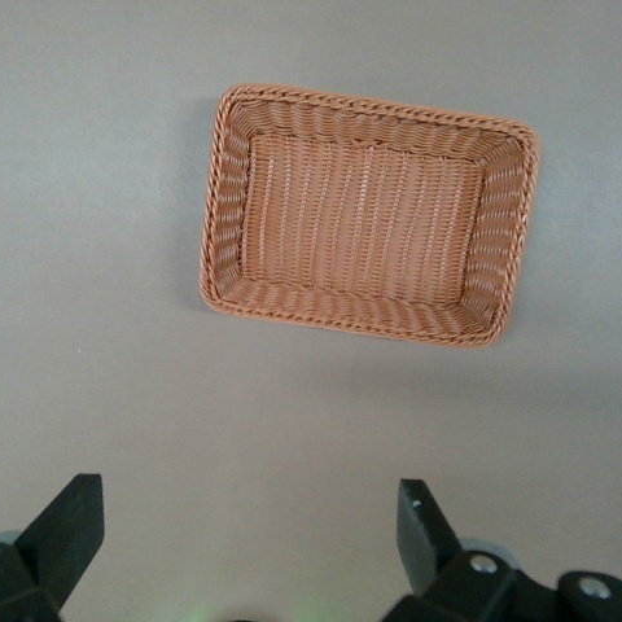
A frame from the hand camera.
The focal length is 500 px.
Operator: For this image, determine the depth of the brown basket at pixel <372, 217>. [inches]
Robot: 23.4in, roughly.
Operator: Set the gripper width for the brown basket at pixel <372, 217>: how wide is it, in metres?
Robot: I'd say 0.244m.
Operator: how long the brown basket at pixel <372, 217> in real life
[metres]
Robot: Probably 0.343m.
